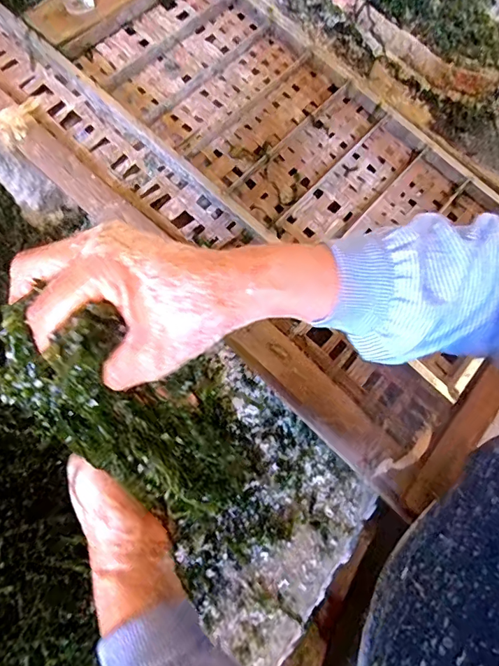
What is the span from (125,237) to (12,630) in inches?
14.36

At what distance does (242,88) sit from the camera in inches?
22.12

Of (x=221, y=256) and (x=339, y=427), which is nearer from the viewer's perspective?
(x=221, y=256)

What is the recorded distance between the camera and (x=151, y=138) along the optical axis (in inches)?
19.76

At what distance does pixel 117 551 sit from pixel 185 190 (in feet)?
1.18

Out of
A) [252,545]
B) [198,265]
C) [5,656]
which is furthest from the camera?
[252,545]

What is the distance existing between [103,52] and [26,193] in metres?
0.23

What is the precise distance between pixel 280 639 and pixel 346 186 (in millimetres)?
480

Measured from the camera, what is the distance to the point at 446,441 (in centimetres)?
47.4

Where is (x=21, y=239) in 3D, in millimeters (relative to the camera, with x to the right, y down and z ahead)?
(-334, -139, 688)

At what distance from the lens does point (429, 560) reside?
0.24 meters

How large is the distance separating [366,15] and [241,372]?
1.570 feet

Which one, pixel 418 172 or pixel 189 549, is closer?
pixel 189 549

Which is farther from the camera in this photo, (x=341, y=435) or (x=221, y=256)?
(x=341, y=435)

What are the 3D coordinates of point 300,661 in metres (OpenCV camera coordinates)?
(0.115, 0.717, 1.066)

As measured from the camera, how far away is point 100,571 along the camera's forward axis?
12.36 inches

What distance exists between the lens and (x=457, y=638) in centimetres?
19.0

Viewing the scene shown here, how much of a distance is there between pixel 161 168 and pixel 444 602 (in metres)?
0.47

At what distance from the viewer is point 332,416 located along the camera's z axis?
0.47 meters

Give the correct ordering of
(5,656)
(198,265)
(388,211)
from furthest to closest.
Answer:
1. (388,211)
2. (5,656)
3. (198,265)

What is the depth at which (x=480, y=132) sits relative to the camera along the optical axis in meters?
0.57

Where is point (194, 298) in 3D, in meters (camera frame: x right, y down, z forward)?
(-0.026, -0.017, 0.222)

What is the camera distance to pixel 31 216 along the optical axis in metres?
0.69
